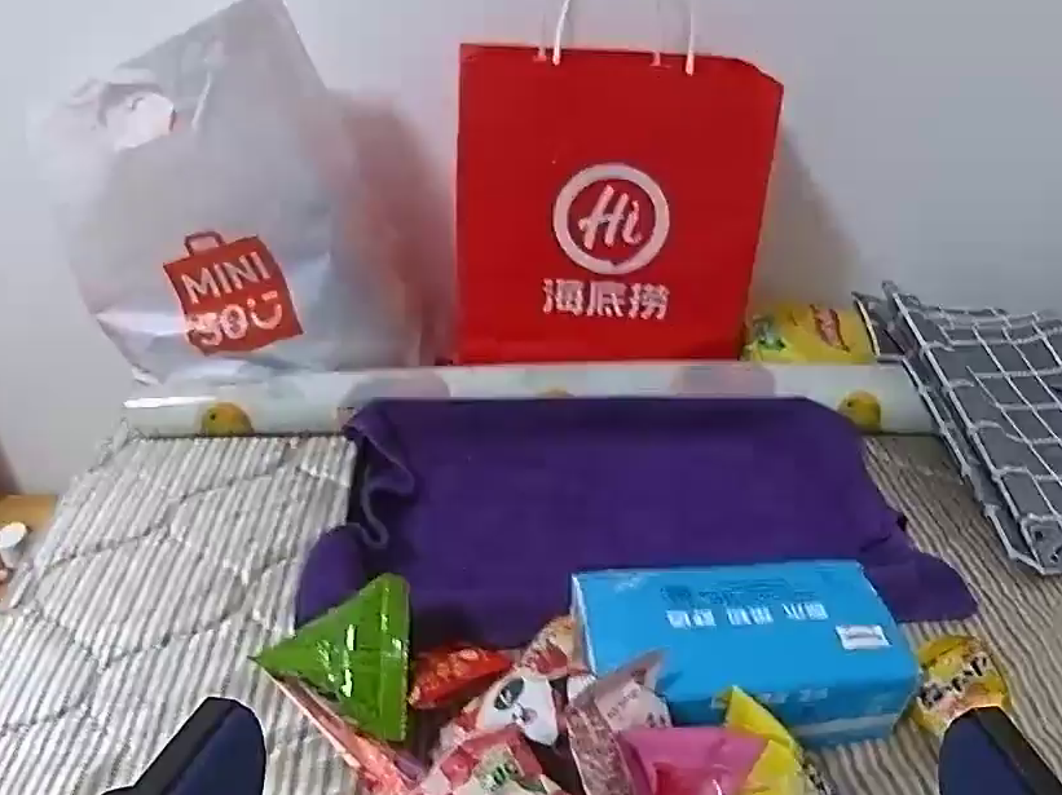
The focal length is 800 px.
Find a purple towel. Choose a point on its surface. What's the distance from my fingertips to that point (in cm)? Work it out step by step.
Where the fingertips would meet: pixel (602, 687), depth: about 13.1 cm
Purple towel: pixel (490, 502), depth: about 52.7 cm
Forward = object depth - fingertip depth = 52.7 - 13.1 = 39.6 cm
Right of the fingertips: about -7.5 cm
Down from the fingertips: about -2.0 cm
Distance = sqrt(forward^2 + right^2 + down^2) = sqrt(39.6^2 + (-7.5)^2 + (-2.0)^2) = 40.4 cm
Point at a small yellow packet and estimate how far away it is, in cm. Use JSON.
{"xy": [957, 671], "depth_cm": 38.5}
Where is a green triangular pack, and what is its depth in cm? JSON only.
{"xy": [346, 653], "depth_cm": 35.4}
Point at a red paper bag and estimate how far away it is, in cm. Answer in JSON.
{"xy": [612, 175], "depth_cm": 54.1}
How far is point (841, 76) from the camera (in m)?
0.628
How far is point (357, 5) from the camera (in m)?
0.541
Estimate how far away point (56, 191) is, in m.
0.441
